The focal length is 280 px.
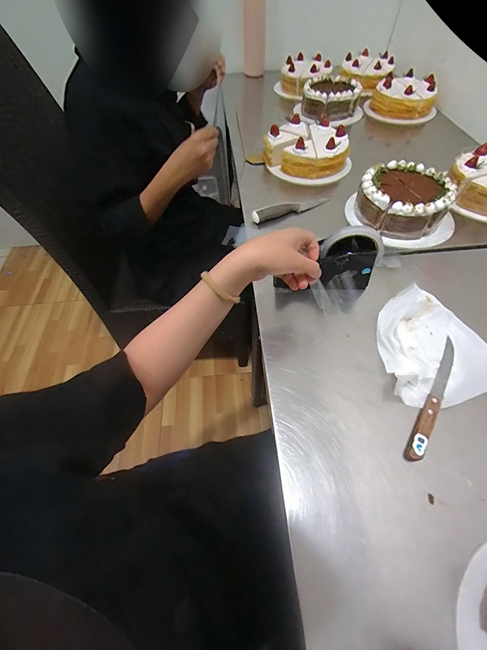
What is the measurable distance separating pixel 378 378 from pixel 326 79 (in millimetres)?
894

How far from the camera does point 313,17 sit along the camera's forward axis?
2.935 feet

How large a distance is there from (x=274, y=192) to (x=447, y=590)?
2.473 feet

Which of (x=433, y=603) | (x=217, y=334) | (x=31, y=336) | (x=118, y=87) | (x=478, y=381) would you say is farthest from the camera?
(x=31, y=336)

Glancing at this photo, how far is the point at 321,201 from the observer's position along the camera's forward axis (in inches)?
23.86

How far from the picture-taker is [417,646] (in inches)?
9.80

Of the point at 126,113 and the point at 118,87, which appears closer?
the point at 118,87

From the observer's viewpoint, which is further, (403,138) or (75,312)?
(75,312)

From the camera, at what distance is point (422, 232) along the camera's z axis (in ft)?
1.699

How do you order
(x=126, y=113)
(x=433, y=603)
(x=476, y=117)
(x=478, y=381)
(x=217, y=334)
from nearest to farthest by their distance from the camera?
(x=433, y=603), (x=478, y=381), (x=126, y=113), (x=476, y=117), (x=217, y=334)

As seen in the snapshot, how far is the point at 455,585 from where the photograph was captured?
10.58 inches

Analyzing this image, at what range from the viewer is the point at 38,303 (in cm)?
137.6

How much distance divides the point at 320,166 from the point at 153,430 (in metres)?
0.986

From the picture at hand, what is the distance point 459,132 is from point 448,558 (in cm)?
101.9

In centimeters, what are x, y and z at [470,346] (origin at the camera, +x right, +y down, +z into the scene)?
(31.9, 3.1, 38.8)

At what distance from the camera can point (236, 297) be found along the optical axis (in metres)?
0.351

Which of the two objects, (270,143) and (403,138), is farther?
(403,138)

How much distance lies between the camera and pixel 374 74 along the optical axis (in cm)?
84.6

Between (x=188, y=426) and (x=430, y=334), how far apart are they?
34.90 inches

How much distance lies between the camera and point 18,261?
1.435m

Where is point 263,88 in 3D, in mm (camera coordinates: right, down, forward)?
(75, -890, 1043)

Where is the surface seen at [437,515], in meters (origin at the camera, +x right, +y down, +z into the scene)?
(0.211, 0.208, 0.302)

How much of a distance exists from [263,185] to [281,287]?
369 millimetres
